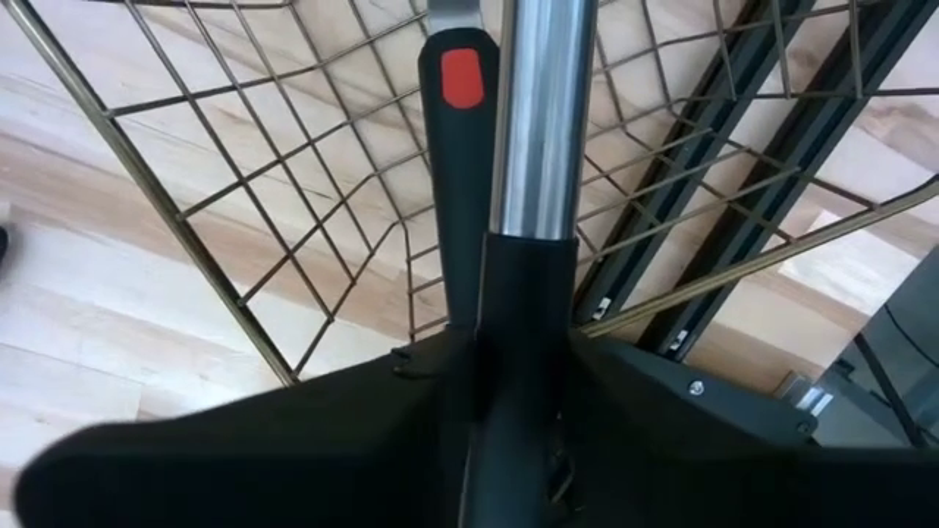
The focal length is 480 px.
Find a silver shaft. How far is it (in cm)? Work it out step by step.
Location: (549, 27)
Edge pixels: (500, 115), (585, 121)
Span in pixels = sqrt((585 - 500)**2 + (121 - 115)**2) = 85 px
True span ~ 1.5 cm
Depth = focal length * true span / span in pixels = 480 * 1.5 / 85 = 8.5 cm
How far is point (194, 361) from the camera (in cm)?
28.3
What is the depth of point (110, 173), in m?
0.239
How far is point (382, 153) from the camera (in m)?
0.247
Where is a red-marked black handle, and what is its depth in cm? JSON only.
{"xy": [458, 63], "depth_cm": 14.6}
